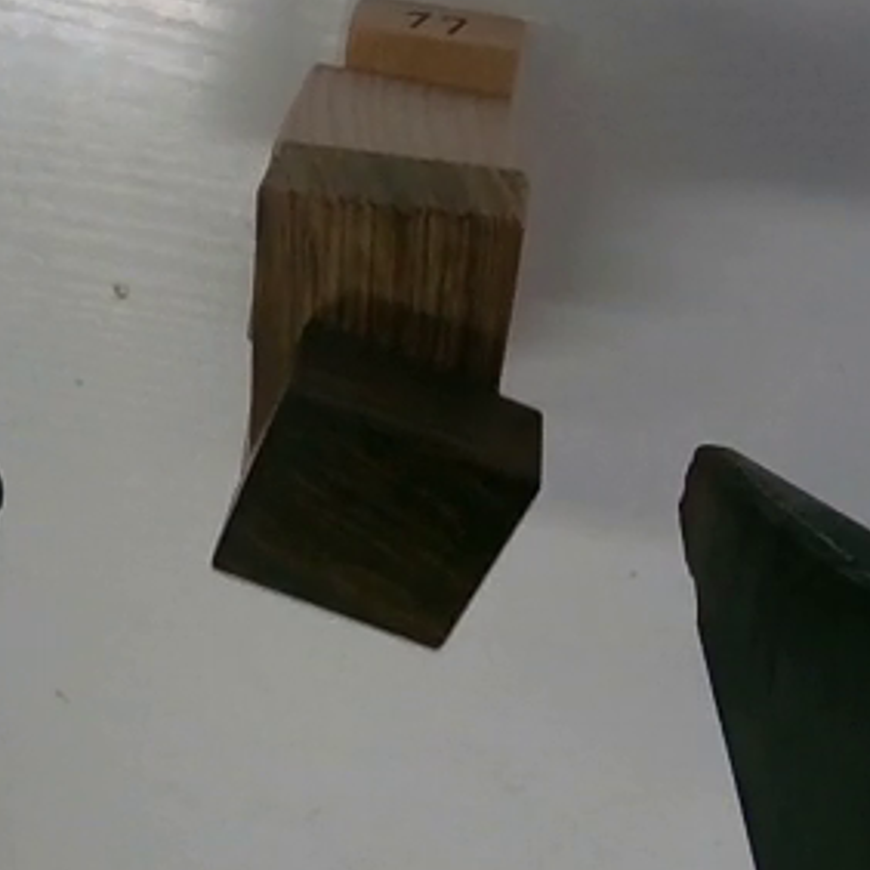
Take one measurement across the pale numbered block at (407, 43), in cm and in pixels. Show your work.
True span ≈ 2.5 cm
Opposite edges: (346, 34), (520, 61)
Span in pixels = √((520 − 346)² + (61 − 34)²) = 176 px
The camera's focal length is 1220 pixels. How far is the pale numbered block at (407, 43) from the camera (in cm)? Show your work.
Depth = focal length × true span / span in pixels = 1220 × 2.5 / 176 = 17.3 cm
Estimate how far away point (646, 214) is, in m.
0.192
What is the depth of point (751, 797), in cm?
12.3
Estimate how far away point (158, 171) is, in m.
0.199
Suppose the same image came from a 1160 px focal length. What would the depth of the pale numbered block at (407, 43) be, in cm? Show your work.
Depth = focal length × true span / span in pixels = 1160 × 2.5 / 176 = 16.5 cm
